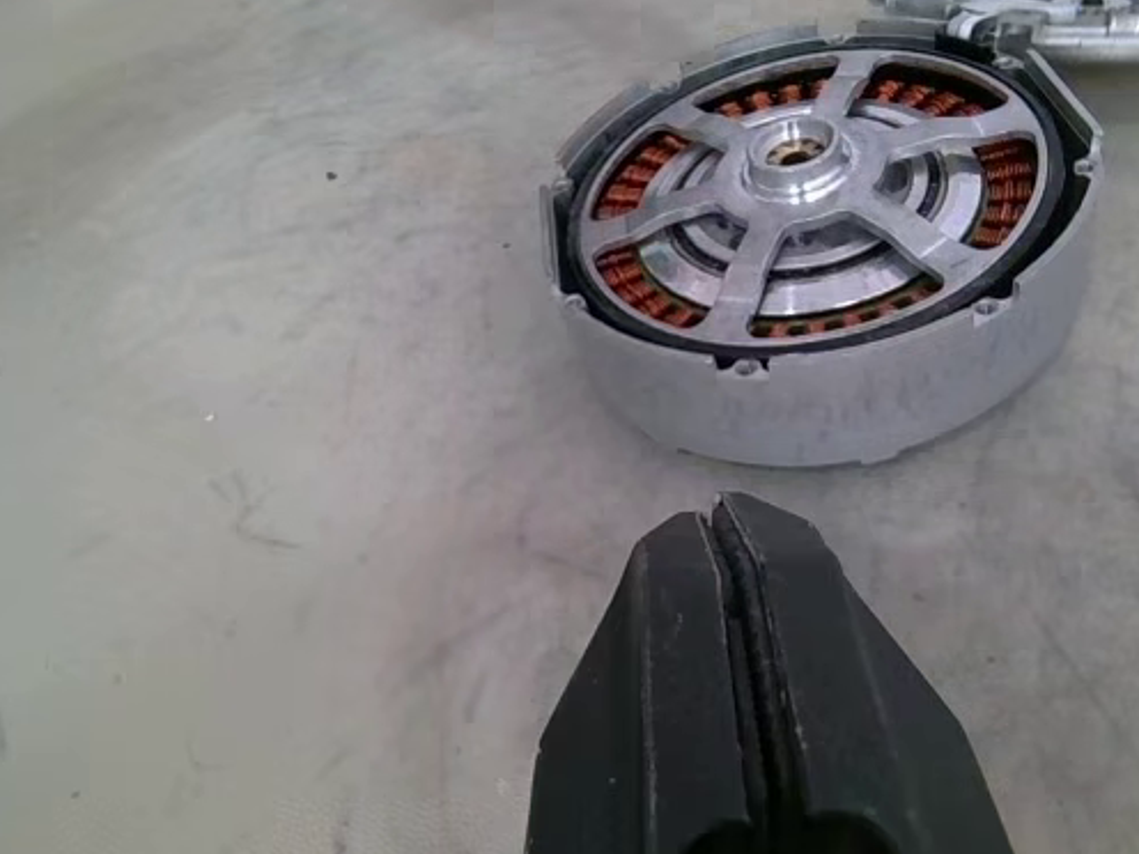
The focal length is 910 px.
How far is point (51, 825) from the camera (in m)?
0.153
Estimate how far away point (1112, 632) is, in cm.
12.5
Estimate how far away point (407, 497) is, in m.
0.177
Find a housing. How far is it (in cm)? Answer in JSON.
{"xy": [825, 384], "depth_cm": 13.5}
